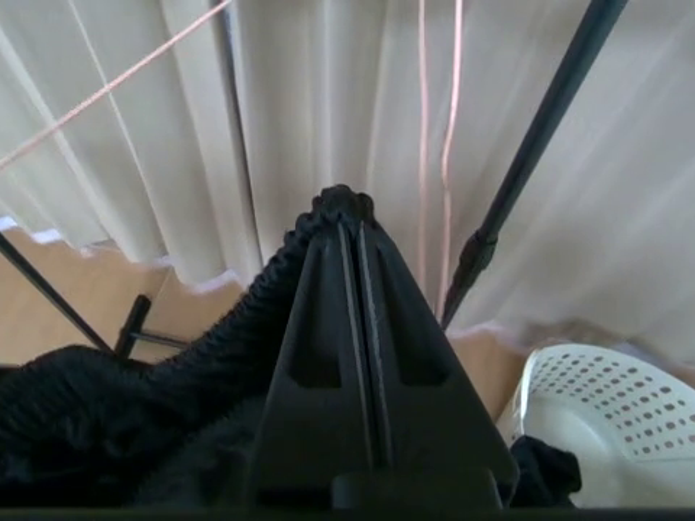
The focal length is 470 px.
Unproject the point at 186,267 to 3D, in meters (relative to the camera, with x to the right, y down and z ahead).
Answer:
(-0.448, 0.017, 1.281)

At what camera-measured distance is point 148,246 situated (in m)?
1.340

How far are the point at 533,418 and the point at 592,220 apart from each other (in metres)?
0.596

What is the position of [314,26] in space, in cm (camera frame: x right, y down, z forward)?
(-4.4, -31.7, 63.4)

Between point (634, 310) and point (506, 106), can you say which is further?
point (634, 310)

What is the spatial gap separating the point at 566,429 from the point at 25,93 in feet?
4.888

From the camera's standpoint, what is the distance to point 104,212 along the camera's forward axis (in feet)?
3.967

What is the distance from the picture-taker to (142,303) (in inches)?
52.68

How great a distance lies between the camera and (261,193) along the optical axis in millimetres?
941

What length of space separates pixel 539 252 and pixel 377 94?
0.481 m

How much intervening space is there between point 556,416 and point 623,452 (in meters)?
0.158

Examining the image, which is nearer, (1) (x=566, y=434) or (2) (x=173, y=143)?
(2) (x=173, y=143)

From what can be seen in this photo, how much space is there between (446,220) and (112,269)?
103.6 cm

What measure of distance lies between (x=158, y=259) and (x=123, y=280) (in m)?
0.123

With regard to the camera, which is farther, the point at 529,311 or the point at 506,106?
the point at 529,311

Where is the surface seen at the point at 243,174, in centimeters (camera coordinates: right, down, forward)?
(-20.0, -16.7, 89.8)

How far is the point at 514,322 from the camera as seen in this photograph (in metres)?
1.274

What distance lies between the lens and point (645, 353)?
4.312ft

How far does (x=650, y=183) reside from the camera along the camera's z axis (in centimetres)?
77.0

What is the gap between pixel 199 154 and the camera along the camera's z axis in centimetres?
98.5

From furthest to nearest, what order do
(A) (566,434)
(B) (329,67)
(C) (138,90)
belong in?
(A) (566,434)
(C) (138,90)
(B) (329,67)

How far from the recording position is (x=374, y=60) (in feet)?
2.271

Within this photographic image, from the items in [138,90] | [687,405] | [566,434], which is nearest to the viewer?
[138,90]
